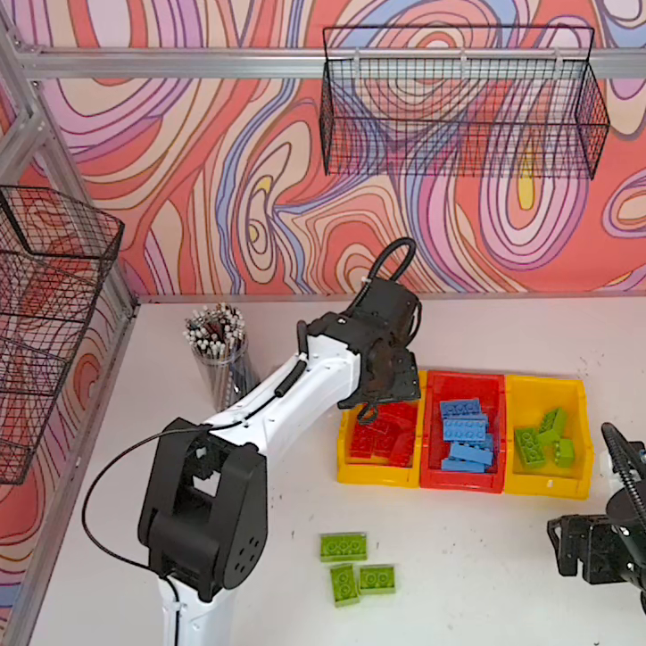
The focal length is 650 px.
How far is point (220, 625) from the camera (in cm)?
60.3
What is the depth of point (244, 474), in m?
0.516
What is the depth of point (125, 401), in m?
1.128
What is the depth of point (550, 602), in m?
0.872
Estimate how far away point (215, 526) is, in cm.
52.6
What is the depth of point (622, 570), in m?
0.663
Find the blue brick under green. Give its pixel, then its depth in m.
(474, 434), 0.998 m
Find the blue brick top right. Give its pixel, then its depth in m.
(464, 409), 1.050 m
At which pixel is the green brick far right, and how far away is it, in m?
(531, 442), 1.013 m
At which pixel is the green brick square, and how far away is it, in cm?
(371, 578), 87.3 cm
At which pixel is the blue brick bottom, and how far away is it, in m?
(468, 455), 0.975 m
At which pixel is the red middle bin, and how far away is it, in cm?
(442, 385), 106.5 cm
